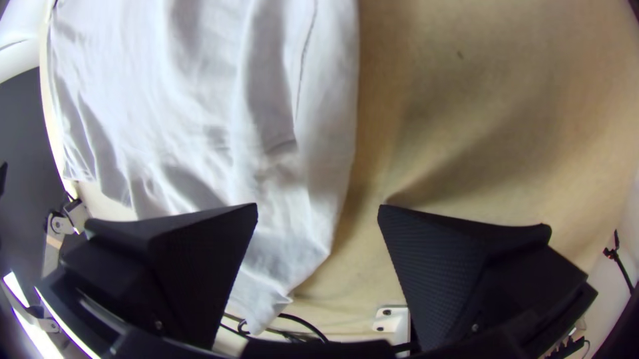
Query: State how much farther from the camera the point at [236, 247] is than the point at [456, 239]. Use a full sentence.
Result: In this image, the point at [236, 247] is behind the point at [456, 239] by roughly 0.033 m.
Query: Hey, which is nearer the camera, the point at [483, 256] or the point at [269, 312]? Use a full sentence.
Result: Out of the point at [483, 256] and the point at [269, 312], closest to the camera is the point at [483, 256].
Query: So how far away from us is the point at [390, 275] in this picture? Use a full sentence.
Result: The photo places the point at [390, 275] at a depth of 0.136 m.
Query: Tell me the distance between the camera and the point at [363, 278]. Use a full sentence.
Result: The point at [363, 278] appears at a camera distance of 0.142 m.
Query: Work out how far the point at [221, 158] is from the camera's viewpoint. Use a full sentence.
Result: Relative to the camera, the point at [221, 158] sits at a depth of 0.129 m.
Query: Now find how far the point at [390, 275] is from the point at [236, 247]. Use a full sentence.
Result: The vector from the point at [236, 247] to the point at [390, 275] has a length of 0.108 m.
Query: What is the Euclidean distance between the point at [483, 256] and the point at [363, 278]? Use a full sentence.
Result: Measured point to point, the point at [483, 256] and the point at [363, 278] are 0.120 m apart.
